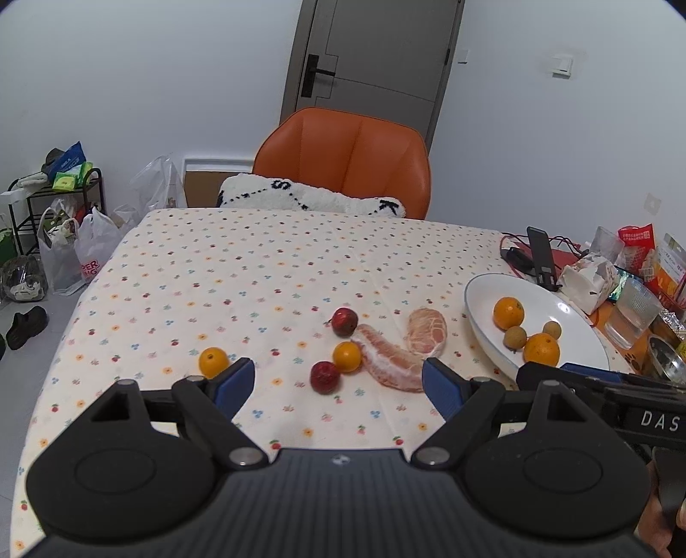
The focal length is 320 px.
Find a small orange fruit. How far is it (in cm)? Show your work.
Position in the image: (347, 356)
Edges: (342, 342), (352, 372)
Apparent span = sqrt((352 - 342)^2 + (372 - 342)^2) = 32 px
Physical span ≈ 2.7 cm
Depth = focal length * physical span / apparent span = 320 * 2.7 / 32 = 27.0 cm
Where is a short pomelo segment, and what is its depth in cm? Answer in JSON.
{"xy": [426, 332], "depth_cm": 30.1}
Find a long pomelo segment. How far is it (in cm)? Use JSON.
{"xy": [390, 365], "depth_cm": 25.5}
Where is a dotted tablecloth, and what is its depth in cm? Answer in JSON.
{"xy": [257, 266], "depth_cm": 37.2}
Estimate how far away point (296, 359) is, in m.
0.268
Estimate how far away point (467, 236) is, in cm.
59.5
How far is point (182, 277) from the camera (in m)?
0.328
